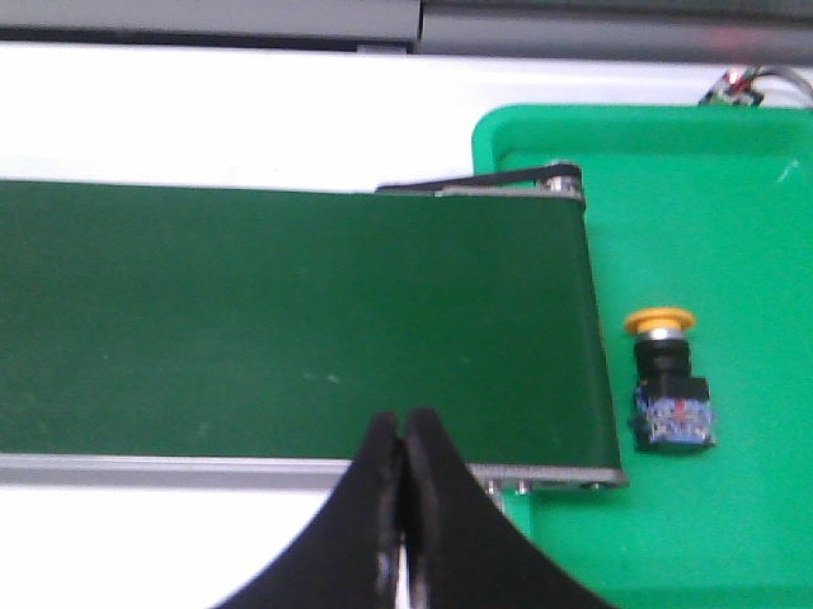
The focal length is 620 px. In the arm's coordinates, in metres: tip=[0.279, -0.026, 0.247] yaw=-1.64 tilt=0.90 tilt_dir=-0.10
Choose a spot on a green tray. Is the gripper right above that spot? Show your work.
Green tray: at (762, 532)
Spot straight below the gripper: (404, 592)
Offset right in the picture ≈ 0.185 m
Offset up in the picture ≈ 0.026 m
Picture right, in the arm's axes = (cos(yaw), sin(yaw)) = (cos(-1.64), sin(-1.64)) = (-0.069, -0.998)
Picture up, in the arm's axes = (-sin(yaw), cos(yaw)) = (0.998, -0.069)
Move = offset right × picture right + offset up × picture up = 0.185 × (-0.069, -0.998) + 0.026 × (0.998, -0.069) = (0.013, -0.186) m
New position = tip + move = (0.279, -0.026) + (0.013, -0.186) = (0.292, -0.212) m
Length of the move = √(0.013² + (-0.186)²) = 0.186 m
Lined up (within 0.02 m)? 0.186 ≥ 0.02, so no
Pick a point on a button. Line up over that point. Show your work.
Button: at (666, 379)
Spot straight below the gripper: (404, 592)
Offset right in the picture ≈ 0.139 m
Offset up in the picture ≈ 0.096 m
Picture right, in the arm's axes = (cos(yaw), sin(yaw)) = (cos(-1.64), sin(-1.64)) = (-0.069, -0.998)
Picture up, in the arm's axes = (-sin(yaw), cos(yaw)) = (0.998, -0.069)
Move = offset right × picture right + offset up × picture up = 0.139 × (-0.069, -0.998) + 0.096 × (0.998, -0.069) = (0.086, -0.145) m
New position = tip + move = (0.279, -0.026) + (0.086, -0.145) = (0.365, -0.171) m
Length of the move = √(0.086² + (-0.145)²) = 0.169 m
Lined up to begin with (within 0.02 m)? 0.169 ≥ 0.02, so no
